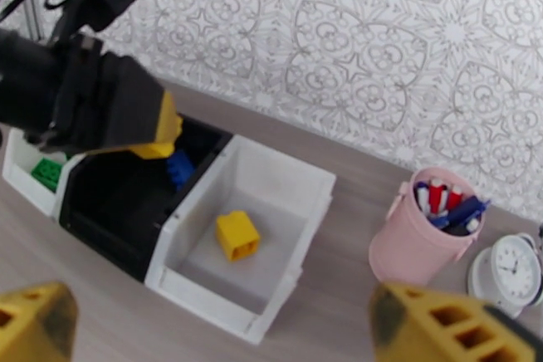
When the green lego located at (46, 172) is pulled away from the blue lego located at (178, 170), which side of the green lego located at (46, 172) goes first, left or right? left
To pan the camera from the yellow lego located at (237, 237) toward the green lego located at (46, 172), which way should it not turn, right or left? right
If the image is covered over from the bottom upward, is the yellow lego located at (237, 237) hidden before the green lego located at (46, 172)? yes
